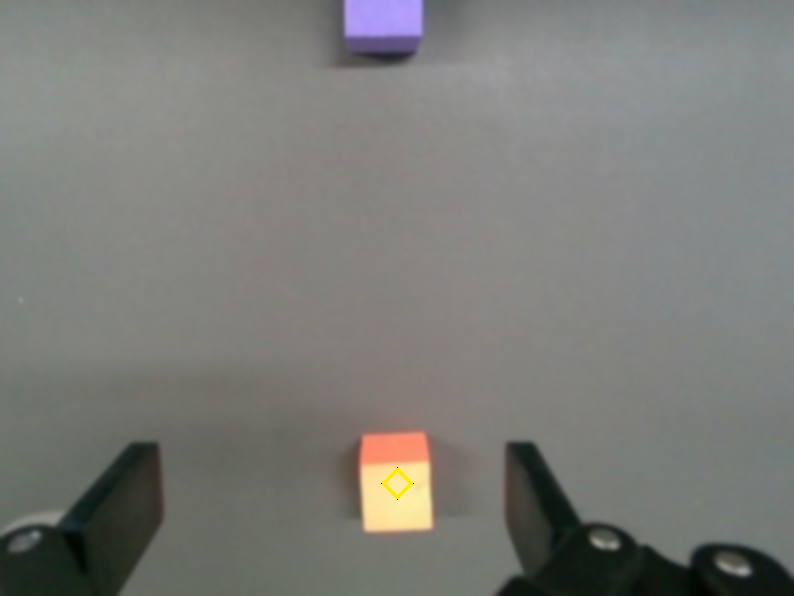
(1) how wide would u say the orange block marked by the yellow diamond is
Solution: I'd estimate 2.5 inches.
